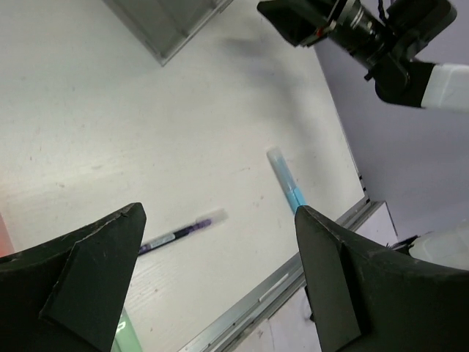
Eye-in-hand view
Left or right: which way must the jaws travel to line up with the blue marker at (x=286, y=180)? right
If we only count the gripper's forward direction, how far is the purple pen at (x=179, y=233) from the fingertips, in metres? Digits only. 0.076
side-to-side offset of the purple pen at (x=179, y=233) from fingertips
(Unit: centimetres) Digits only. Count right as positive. -5.1
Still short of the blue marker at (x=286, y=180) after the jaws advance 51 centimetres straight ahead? no
